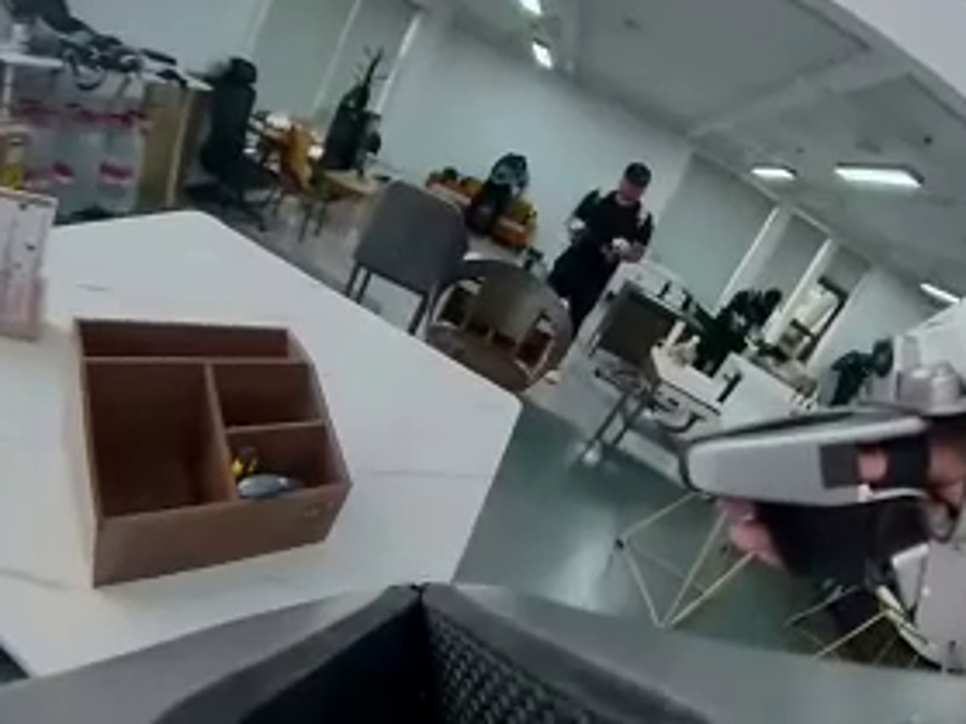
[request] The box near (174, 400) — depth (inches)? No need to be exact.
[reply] 15 inches
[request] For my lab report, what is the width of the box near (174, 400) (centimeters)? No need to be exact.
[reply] 20 centimeters
